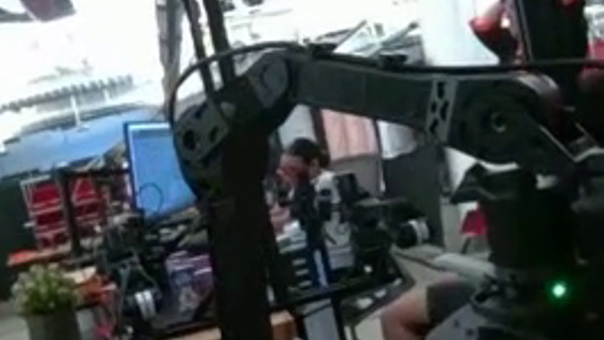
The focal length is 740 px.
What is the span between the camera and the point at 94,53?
18.722 ft

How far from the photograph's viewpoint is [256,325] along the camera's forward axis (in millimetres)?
665

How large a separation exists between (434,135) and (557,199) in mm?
94

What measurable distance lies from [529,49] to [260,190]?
0.930ft

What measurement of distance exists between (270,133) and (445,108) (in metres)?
0.180

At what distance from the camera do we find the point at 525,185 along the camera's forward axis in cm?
51.0

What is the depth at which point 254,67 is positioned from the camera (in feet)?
2.043

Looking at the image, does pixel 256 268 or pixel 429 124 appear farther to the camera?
pixel 256 268

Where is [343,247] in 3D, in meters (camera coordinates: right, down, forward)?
(0.118, 0.232, 2.186)

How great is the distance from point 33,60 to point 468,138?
18.371 ft

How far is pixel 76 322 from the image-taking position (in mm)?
1948

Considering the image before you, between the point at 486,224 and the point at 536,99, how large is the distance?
9.4cm

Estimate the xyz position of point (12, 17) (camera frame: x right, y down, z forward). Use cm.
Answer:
(-215.5, -112.5, 554.6)

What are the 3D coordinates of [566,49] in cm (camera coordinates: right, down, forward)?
(24.1, -10.8, 70.9)

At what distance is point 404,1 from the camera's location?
5.527m

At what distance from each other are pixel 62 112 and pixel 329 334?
3.734 m

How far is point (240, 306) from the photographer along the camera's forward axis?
2.168ft

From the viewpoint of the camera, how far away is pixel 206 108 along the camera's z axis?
2.085 ft

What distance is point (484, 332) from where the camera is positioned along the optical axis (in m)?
0.504
